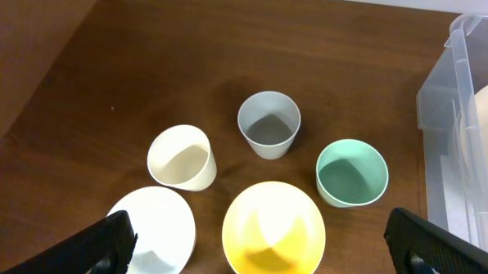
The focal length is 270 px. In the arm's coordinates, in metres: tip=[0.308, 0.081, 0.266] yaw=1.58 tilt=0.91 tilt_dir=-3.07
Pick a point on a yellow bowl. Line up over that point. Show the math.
Yellow bowl: at (273, 231)
Spot straight below the gripper: (277, 248)
Gap right in the picture ≈ -0.004 m
Gap up in the picture ≈ 0.021 m
Picture right, in the arm's axes = (cos(yaw), sin(yaw)) = (cos(1.58), sin(1.58)) = (-0.009, 1.000)
Picture up, in the arm's axes = (-sin(yaw), cos(yaw)) = (-1.000, -0.009)
Move = gap right × picture right + gap up × picture up = -0.004 × (-0.009, 1.000) + 0.021 × (-1.000, -0.009) = (-0.021, -0.004) m
Goal = tip + move = (0.308, 0.081) + (-0.021, -0.004) = (0.287, 0.077) m
Length of the move = √((-0.021)² + (-0.004)²) = 0.021 m
Lined up to begin with (within 0.02 m)? 0.021 ≥ 0.02, so no
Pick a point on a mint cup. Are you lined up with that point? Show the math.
Mint cup: at (352, 167)
Spot straight below the gripper: (277, 248)
Gap right in the picture ≈ 0.106 m
Gap up in the picture ≈ 0.102 m
Picture right, in the arm's axes = (cos(yaw), sin(yaw)) = (cos(1.58), sin(1.58)) = (-0.009, 1.000)
Picture up, in the arm's axes = (-sin(yaw), cos(yaw)) = (-1.000, -0.009)
Move = gap right × picture right + gap up × picture up = 0.106 × (-0.009, 1.000) + 0.102 × (-1.000, -0.009) = (-0.103, 0.105) m
Goal = tip + move = (0.308, 0.081) + (-0.103, 0.105) = (0.205, 0.186) m
Length of the move = √((-0.103)² + 0.105²) = 0.147 m
Lined up (within 0.02 m)? 0.147 ≥ 0.02, so no
